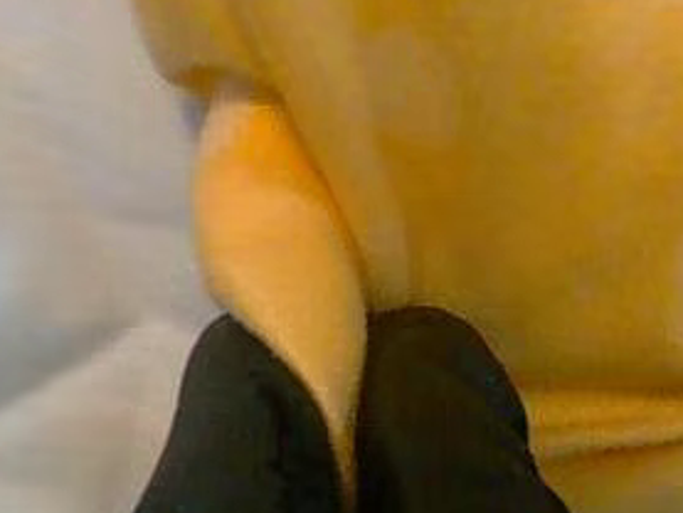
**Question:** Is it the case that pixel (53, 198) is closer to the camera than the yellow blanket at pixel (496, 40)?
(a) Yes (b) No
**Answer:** b

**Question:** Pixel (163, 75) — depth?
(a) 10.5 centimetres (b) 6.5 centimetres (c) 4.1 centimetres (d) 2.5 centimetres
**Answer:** a

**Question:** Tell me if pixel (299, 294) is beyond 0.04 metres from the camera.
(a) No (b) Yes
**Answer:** b

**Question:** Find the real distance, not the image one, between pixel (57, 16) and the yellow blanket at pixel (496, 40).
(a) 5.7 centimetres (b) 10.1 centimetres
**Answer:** a

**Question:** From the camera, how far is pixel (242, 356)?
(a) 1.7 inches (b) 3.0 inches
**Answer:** b

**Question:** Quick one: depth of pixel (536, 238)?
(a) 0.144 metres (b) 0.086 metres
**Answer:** b

